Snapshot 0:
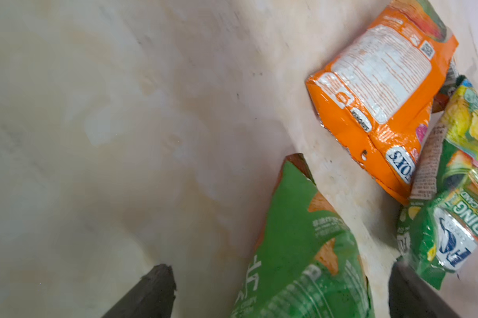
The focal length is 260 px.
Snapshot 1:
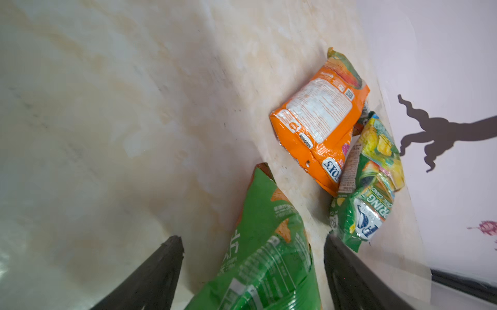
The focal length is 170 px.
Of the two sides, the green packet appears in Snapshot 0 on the right.
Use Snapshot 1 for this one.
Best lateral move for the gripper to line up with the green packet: right.
